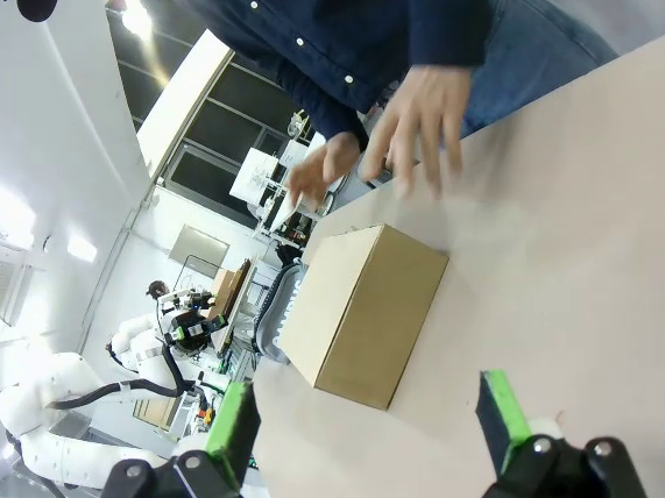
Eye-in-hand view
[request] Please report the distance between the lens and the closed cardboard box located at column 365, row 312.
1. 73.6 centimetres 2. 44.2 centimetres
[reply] 2
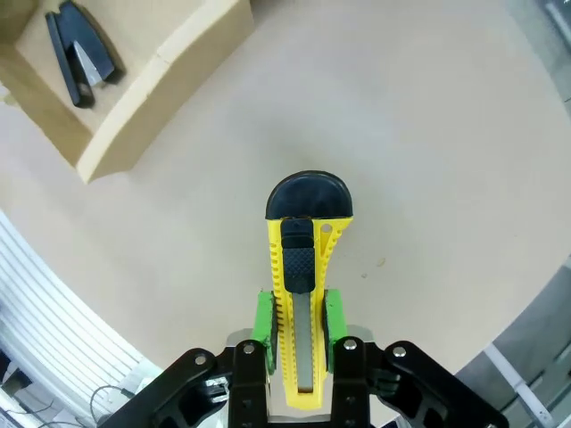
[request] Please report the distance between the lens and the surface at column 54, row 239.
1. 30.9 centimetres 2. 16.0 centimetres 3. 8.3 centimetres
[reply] 1
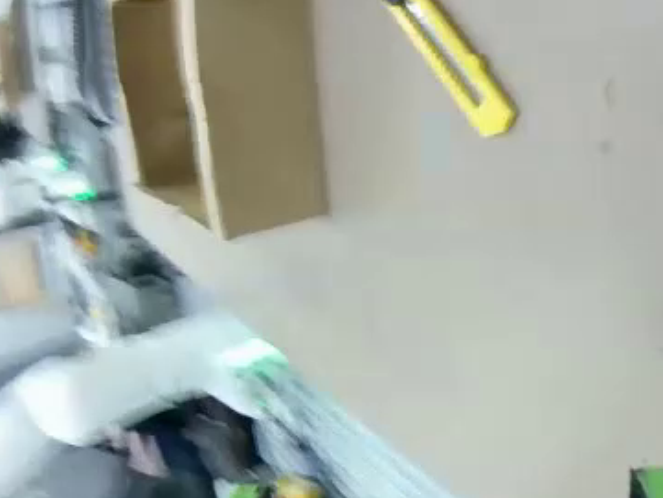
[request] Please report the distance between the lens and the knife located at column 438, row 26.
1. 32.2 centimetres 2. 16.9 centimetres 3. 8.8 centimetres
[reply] 1
